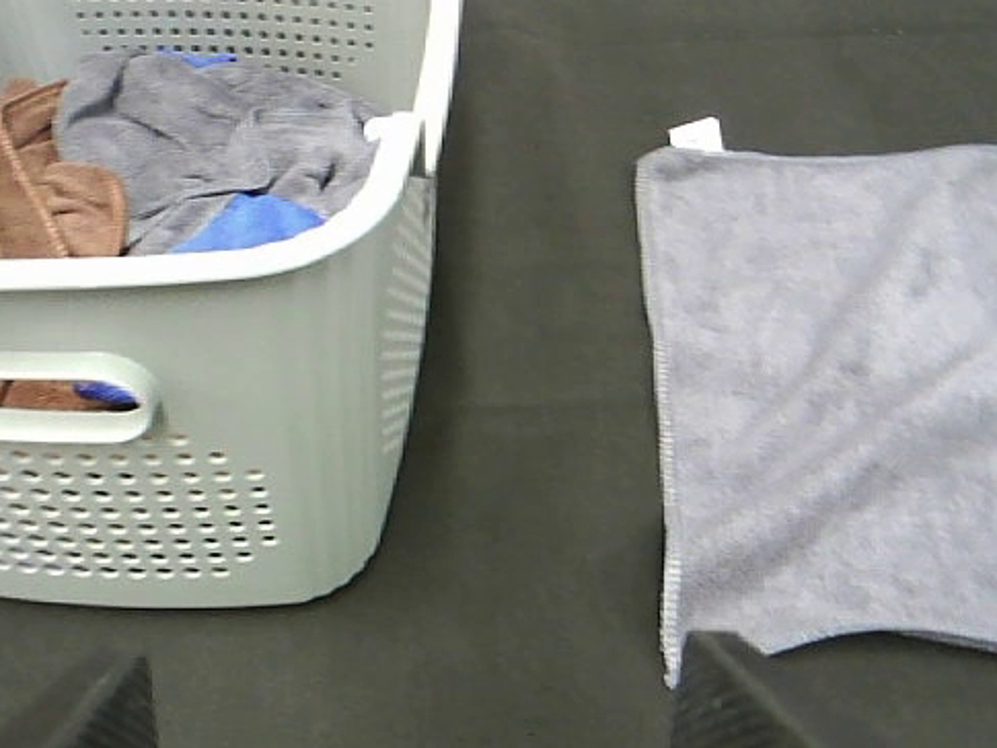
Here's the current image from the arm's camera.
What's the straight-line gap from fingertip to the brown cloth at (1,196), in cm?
roughly 41.8 centimetres
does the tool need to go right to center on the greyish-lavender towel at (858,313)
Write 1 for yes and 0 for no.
1
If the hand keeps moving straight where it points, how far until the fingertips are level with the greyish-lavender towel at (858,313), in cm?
roughly 38.3 centimetres
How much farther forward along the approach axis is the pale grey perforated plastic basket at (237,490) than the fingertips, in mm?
roughly 202 millimetres
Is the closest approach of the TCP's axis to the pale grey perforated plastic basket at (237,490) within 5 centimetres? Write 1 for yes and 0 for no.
0
